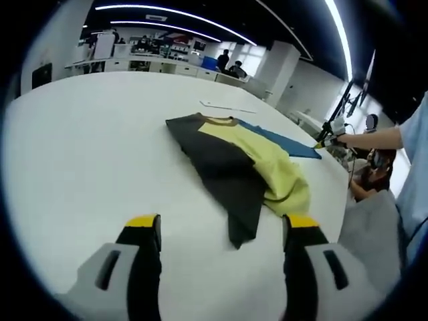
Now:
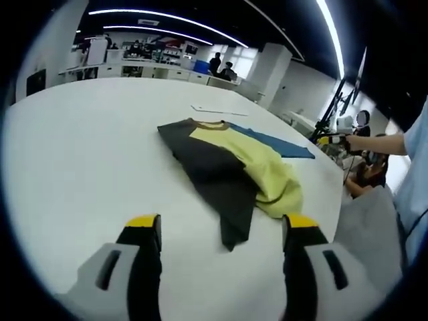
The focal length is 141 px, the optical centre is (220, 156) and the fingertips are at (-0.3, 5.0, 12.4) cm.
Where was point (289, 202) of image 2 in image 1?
[296, 201]
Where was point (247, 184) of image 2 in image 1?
[256, 182]
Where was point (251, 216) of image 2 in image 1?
[259, 214]
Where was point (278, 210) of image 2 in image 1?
[285, 209]
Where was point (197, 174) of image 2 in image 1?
[206, 169]
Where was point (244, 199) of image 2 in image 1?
[252, 196]
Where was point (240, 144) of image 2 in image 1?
[249, 141]
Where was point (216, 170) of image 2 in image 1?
[225, 166]
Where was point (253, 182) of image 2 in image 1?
[262, 179]
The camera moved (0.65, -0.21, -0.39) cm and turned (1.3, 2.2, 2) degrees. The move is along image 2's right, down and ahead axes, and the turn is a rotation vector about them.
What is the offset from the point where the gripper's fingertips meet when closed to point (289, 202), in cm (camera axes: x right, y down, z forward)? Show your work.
In image 1: (296, 201)
Lens distortion: too large to triangulate
Depth ≈ 21.8 cm
Right of the camera ≈ 12.1 cm
Down from the camera ≈ 8.0 cm
Offset = (right, down, depth) − fingertips = (12.1, 8.0, 21.8) − (-0.3, 5.0, 12.4) = (12.4, 3.0, 9.4) cm
Between the fingers? no
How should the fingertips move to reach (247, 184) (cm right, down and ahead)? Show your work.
In image 1: (256, 182)
Lens distortion: small
With the camera's turn undone = (256, 182) rotated by (-1.3, -2.2, -2) degrees = (251, 184)
Disparity in x = 251 − 247 = 4 px, too small to triangulate
Depth ≈ 23.7 cm
Right of the camera ≈ 4.7 cm
Down from the camera ≈ 4.8 cm
Offset = (right, down, depth) − fingertips = (4.7, 4.8, 23.7) − (-0.3, 5.0, 12.4) = (5.0, -0.2, 11.3) cm
Between the fingers? no
